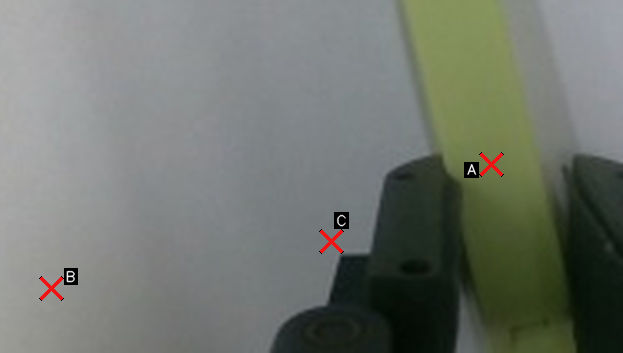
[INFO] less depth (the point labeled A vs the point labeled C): the point labeled A
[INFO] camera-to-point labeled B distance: 12.9cm
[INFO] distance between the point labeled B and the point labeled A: 7.9cm
